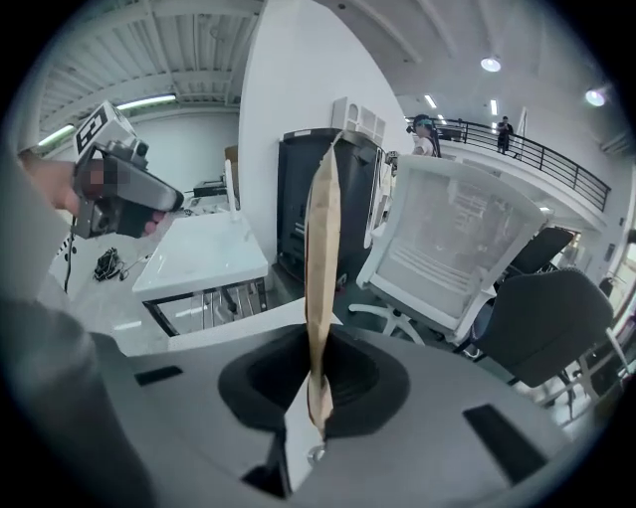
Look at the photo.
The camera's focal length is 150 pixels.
pixel of the flat tan packet ... [321, 258]
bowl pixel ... Bowl not visible.
